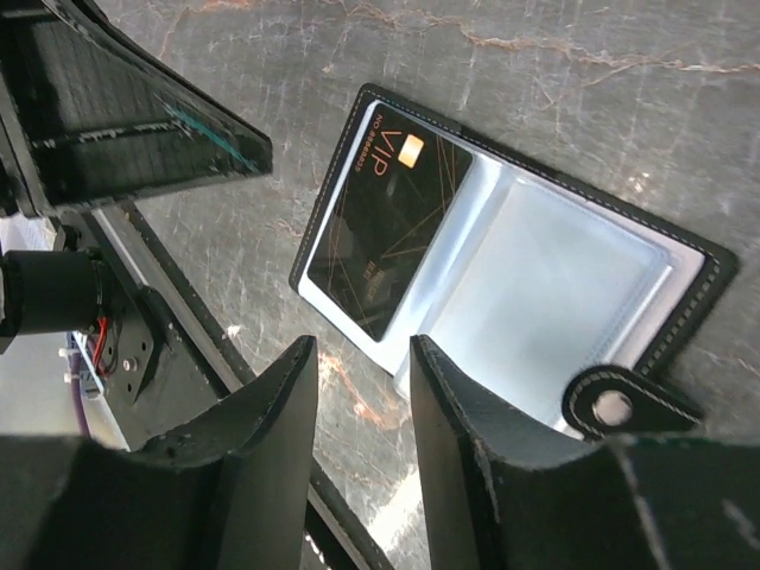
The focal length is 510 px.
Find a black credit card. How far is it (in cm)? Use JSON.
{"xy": [406, 172], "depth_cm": 20.3}
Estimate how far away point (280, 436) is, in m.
0.083
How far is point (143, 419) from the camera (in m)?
0.366
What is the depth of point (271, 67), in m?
0.273
